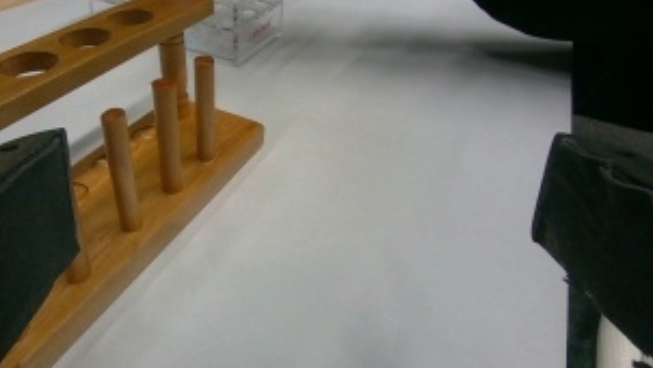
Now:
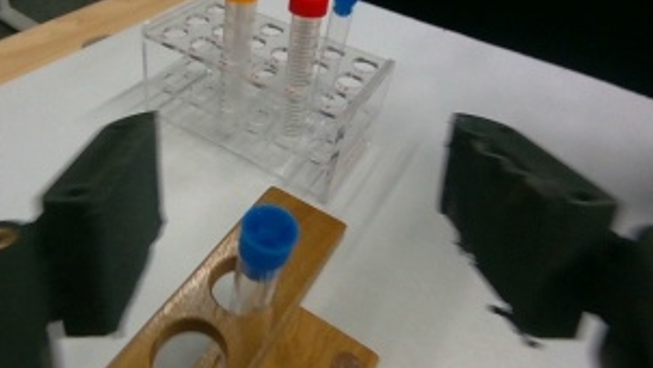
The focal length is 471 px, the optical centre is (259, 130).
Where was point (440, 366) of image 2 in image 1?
[317, 139]
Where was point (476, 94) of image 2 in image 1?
[377, 4]
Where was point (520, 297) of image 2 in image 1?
on the gripper
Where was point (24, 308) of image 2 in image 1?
on the gripper
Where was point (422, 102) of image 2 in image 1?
[330, 10]
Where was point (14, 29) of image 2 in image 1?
out of view
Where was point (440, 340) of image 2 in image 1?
[320, 127]
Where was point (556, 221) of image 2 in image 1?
on the gripper
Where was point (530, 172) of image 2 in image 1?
on the gripper
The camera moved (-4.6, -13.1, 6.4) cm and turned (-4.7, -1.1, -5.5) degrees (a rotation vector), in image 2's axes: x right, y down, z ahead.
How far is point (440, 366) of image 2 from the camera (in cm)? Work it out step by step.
Same point in image 1: (317, 139)
Lens distortion: small
With the camera's turn undone = (317, 139) rotated by (4.7, 1.1, 5.5) degrees = (327, 106)
Disparity in y = 106 − 366 = -260 px
Pixels from centre = 106 − 130 = -24 px
Depth = (focal length × move down − pixels from centre × move ahead) ÷ disparity = (471 × (-13.1) − (-24) × 6.4) ÷ (-260) = (-6170.1 − (-153.6)) ÷ (-260) = -6016.5 ÷ (-260) = 23.1 cm
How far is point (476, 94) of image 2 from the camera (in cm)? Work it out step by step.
Same point in image 1: (377, 4)
Lens distortion: small
With the camera's turn undone = (377, 4) rotated by (4.7, 1.1, 5.5) degrees = (404, -26)
Disparity in y = -26 − 94 = -120 px
Pixels from centre = -26 − 130 = -156 px
Depth = (focal length × move down − pixels from centre × move ahead) ÷ disparity = (471 × (-13.1) − (-156) × 6.4) ÷ (-120) = (-6170.1 − (-998.4)) ÷ (-120) = -5171.7 ÷ (-120) = 43.1 cm
